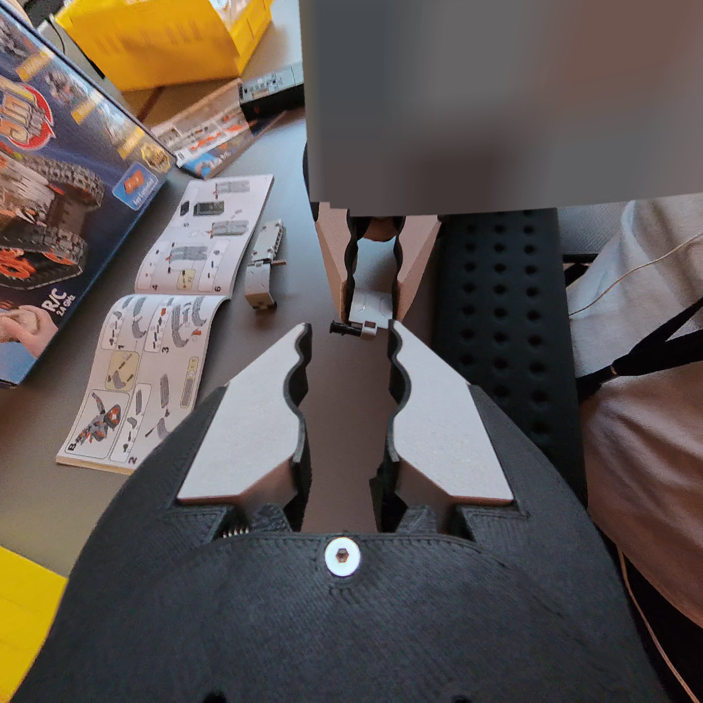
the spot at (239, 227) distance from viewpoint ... 347 millimeters
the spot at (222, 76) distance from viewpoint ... 500 millimeters
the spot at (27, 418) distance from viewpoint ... 297 millimeters
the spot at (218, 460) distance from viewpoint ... 71 millimeters
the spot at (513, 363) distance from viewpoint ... 215 millimeters
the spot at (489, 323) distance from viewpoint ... 229 millimeters
